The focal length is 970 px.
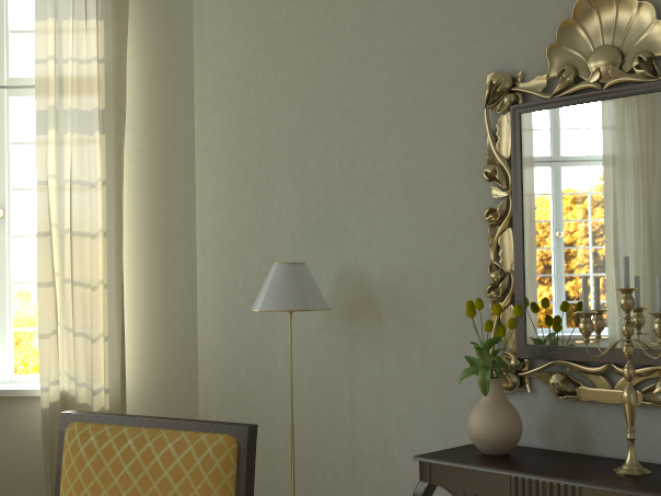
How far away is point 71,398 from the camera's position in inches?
215

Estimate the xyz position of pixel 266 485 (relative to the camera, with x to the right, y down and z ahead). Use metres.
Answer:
(-0.34, 1.27, 5.18)

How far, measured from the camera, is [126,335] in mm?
5590

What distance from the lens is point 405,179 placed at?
455cm

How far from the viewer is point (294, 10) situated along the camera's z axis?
507 cm

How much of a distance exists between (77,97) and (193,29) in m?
0.80

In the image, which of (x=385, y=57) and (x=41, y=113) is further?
(x=41, y=113)

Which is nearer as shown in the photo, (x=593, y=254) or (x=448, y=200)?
(x=593, y=254)

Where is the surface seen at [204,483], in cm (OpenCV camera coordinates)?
(-33, 61, 250)

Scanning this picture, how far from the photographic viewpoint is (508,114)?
4135 millimetres

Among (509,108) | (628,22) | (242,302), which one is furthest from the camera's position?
(242,302)

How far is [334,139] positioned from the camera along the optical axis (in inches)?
192

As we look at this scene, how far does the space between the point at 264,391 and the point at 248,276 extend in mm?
629

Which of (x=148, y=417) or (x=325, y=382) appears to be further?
(x=325, y=382)

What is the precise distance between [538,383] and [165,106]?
2780mm

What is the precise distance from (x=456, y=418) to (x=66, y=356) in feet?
7.81

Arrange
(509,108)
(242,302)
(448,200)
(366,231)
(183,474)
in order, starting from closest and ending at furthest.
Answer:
(183,474) → (509,108) → (448,200) → (366,231) → (242,302)

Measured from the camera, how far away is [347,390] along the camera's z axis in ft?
15.7

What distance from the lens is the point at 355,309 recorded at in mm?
4762

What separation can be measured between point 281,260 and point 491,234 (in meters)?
1.33

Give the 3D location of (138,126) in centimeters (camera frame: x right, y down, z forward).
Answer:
(-113, -71, 563)

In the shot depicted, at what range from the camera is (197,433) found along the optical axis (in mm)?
2574

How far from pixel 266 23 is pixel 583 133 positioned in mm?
2039
